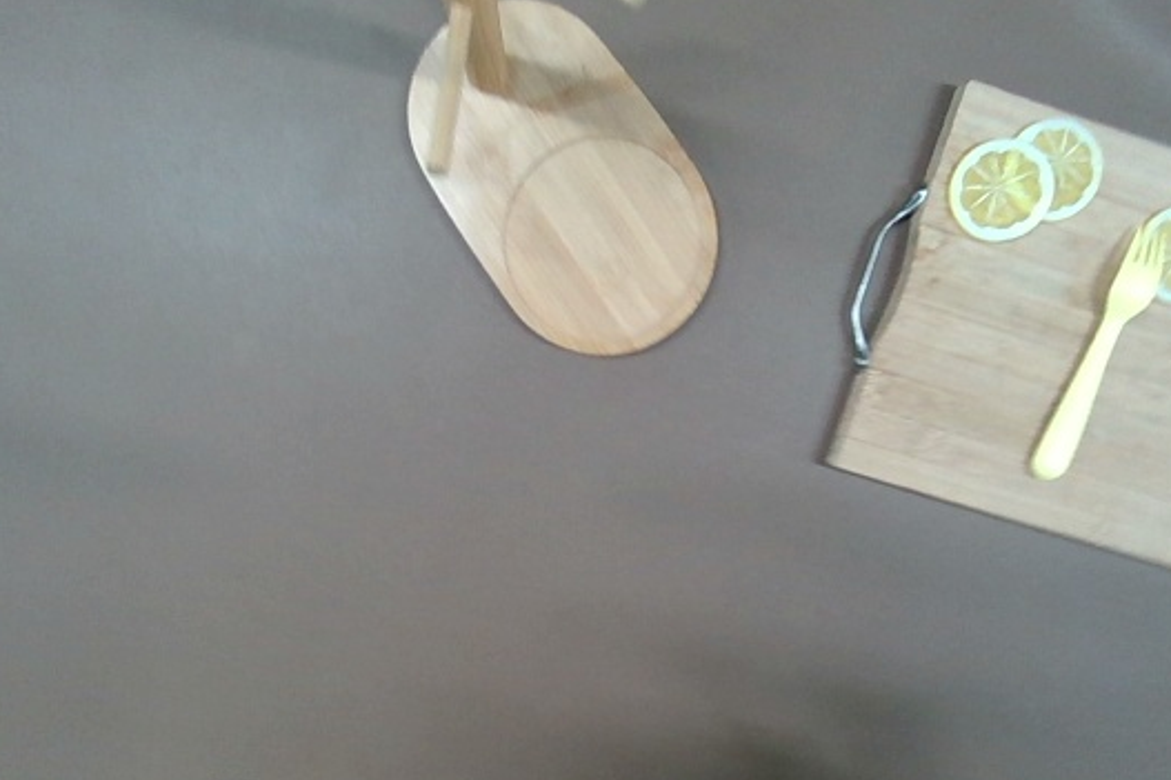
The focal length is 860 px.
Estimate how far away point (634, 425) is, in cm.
54.9
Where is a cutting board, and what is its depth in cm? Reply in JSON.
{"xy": [985, 330], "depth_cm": 52.9}
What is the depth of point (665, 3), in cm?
50.3
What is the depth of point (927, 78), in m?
0.514
